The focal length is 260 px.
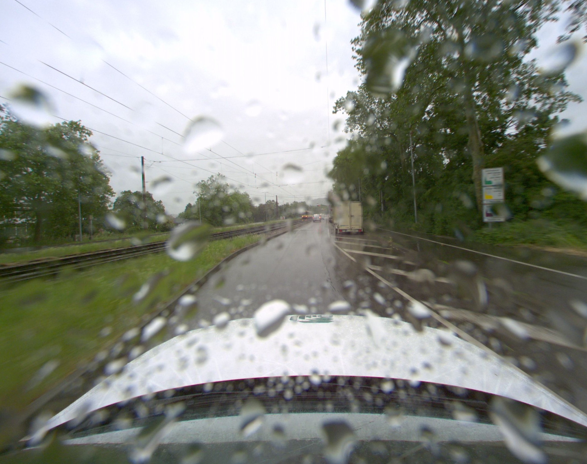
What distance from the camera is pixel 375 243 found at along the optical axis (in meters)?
13.4

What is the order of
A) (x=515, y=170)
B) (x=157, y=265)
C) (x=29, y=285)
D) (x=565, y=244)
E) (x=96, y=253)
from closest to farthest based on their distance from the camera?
1. (x=29, y=285)
2. (x=157, y=265)
3. (x=565, y=244)
4. (x=515, y=170)
5. (x=96, y=253)

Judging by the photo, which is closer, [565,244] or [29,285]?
[29,285]

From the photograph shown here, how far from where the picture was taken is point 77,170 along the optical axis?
2823cm

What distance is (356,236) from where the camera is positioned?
20.4 metres

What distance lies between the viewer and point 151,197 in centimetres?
6218

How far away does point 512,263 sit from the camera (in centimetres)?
1038

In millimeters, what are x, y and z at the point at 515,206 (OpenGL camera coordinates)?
(9279, 1066, -10442)

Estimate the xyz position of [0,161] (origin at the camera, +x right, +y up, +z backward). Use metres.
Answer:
(-26.61, 6.40, -25.32)

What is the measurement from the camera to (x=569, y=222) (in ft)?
29.7

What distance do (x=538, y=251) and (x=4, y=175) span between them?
3554cm

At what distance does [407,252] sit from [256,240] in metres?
8.12

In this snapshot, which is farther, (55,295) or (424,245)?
(424,245)

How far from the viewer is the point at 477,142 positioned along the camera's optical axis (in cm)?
1217

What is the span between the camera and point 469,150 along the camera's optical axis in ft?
35.6

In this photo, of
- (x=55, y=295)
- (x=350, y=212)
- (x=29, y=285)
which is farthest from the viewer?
(x=350, y=212)

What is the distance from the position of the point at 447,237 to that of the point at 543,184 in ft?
13.5

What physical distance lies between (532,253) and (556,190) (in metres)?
2.62

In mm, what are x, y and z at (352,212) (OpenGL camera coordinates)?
(4595, 1510, -20215)

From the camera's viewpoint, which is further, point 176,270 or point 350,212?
point 350,212

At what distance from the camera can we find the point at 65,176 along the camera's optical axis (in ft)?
89.8

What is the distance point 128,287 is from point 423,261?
779cm

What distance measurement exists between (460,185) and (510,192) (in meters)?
1.89
